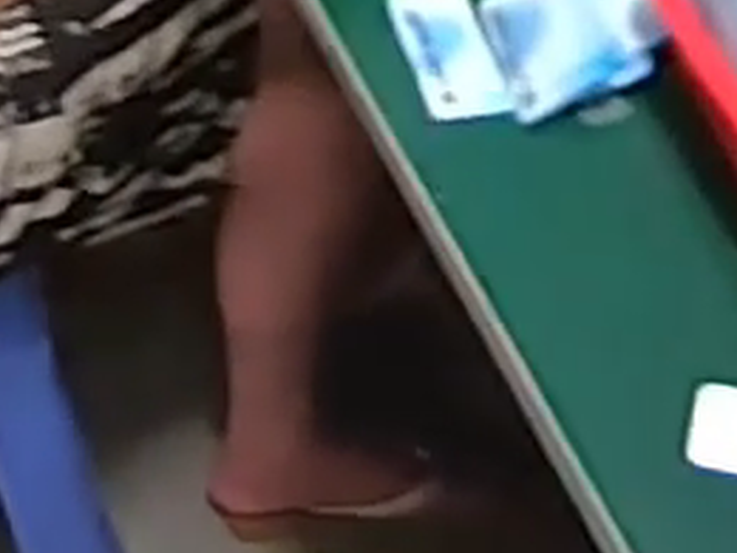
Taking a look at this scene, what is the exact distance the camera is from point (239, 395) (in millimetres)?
1415

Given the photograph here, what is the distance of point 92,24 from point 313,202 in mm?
282

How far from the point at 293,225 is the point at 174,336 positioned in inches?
22.24

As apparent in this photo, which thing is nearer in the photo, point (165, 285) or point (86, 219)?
point (86, 219)

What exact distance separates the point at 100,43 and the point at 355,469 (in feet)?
1.970

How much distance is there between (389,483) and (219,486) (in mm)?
149

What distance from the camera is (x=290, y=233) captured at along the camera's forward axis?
126.2 cm

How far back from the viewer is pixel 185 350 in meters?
1.795

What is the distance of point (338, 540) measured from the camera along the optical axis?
1.556m

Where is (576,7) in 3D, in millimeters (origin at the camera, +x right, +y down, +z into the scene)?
(93, -122, 797)

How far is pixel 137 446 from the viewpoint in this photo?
1.810 m

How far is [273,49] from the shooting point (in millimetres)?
1163

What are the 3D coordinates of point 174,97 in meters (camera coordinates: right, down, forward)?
(-0.118, -0.109, 1.052)

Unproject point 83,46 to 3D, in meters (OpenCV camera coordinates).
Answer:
(-0.167, -0.135, 1.010)

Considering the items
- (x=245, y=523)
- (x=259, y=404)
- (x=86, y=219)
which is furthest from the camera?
(x=245, y=523)

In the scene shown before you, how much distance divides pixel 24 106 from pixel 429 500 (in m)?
0.678

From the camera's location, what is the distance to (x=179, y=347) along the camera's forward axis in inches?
70.67

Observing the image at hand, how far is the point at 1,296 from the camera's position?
106.4 cm

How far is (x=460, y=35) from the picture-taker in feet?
2.686

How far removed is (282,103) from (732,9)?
0.500 meters

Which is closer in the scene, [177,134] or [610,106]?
[610,106]

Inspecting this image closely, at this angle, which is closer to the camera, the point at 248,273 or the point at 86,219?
the point at 86,219

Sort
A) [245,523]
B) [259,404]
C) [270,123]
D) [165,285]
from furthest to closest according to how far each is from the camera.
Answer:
[165,285], [245,523], [259,404], [270,123]
